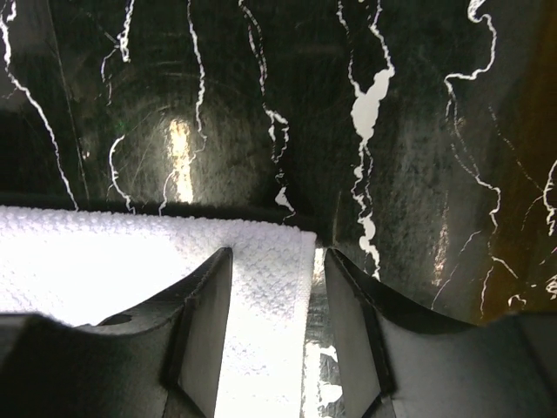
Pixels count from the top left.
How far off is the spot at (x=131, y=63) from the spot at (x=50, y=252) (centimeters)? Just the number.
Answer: 9.9
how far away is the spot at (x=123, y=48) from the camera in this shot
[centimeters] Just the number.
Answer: 13.5
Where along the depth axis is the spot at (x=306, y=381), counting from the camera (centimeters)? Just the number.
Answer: 19.2
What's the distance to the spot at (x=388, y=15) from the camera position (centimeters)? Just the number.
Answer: 12.5
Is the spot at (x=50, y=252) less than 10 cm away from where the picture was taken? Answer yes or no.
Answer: No
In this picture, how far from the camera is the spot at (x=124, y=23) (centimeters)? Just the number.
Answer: 13.1
